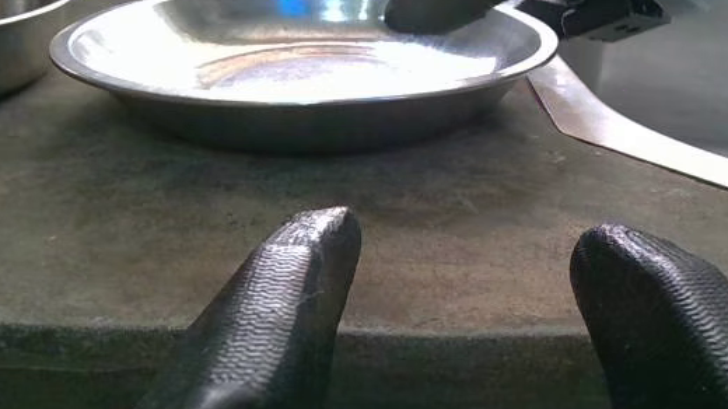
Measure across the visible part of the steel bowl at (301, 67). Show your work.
Real span ≈ 14.6 cm
Edge pixels: (60, 67), (534, 67)
Span in pixels = 534 − 60 = 474 px
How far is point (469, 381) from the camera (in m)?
0.120
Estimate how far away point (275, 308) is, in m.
0.068
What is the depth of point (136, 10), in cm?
24.5
